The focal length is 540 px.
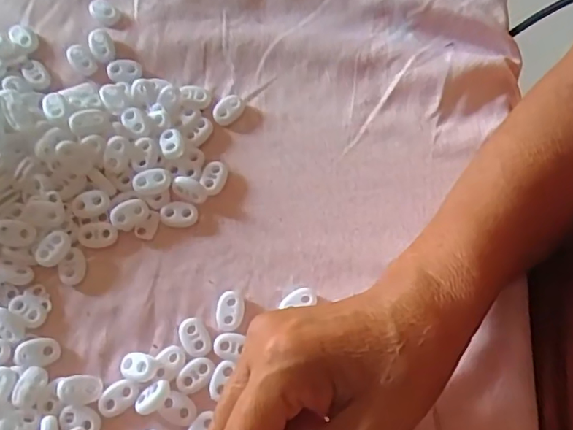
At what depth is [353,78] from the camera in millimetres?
366

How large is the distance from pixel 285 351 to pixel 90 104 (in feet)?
0.724

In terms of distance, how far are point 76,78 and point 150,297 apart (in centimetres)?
15.8

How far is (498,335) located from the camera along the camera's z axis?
29.5 cm

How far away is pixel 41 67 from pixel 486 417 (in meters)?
0.347

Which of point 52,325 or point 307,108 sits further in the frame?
point 307,108

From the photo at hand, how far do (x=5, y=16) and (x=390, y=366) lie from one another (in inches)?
13.83

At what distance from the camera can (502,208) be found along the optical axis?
0.261 m

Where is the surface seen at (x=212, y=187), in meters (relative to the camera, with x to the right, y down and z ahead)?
(-0.046, -0.017, 0.336)

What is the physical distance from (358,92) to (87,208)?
0.612 feet

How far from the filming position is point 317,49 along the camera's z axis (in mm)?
373

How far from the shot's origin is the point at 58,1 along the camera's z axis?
38.5 cm

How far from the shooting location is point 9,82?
0.346 m

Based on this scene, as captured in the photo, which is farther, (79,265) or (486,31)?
(486,31)

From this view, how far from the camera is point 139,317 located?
0.311m

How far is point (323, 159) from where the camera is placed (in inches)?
13.67

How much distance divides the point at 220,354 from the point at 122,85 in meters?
0.185

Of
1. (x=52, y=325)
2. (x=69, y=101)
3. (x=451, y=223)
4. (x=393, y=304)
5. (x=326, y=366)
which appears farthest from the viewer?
(x=69, y=101)

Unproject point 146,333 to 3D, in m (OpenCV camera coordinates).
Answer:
(-0.080, 0.067, 0.308)

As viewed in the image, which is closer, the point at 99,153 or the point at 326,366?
the point at 326,366

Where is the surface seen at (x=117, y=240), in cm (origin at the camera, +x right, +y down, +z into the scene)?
(-10.1, 1.5, 32.6)

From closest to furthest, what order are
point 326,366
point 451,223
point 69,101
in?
point 326,366
point 451,223
point 69,101

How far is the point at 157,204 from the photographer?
1.092 ft
